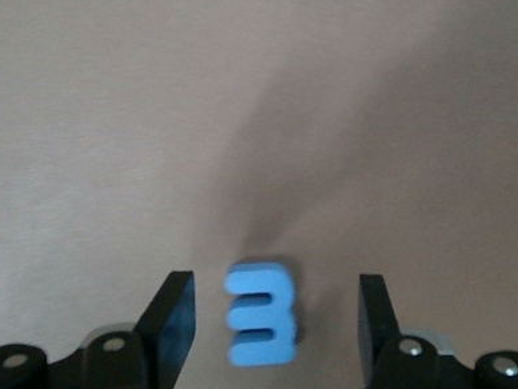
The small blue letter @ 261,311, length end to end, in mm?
About 38mm

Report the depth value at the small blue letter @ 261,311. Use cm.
About 18.7cm

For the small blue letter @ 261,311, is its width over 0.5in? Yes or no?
Yes

